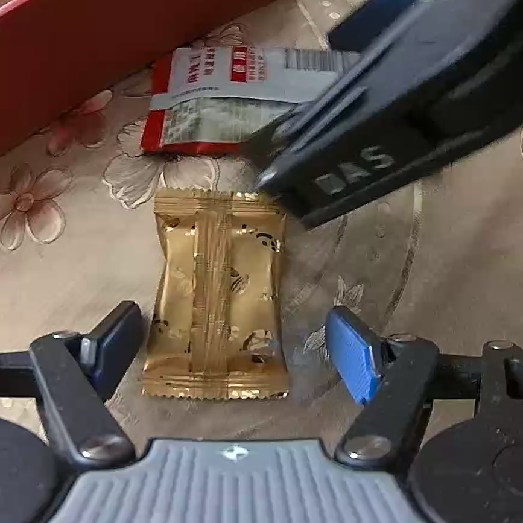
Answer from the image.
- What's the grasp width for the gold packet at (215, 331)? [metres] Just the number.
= 0.040
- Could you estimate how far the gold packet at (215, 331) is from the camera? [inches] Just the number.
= 5.7
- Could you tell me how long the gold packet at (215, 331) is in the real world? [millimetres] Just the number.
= 71
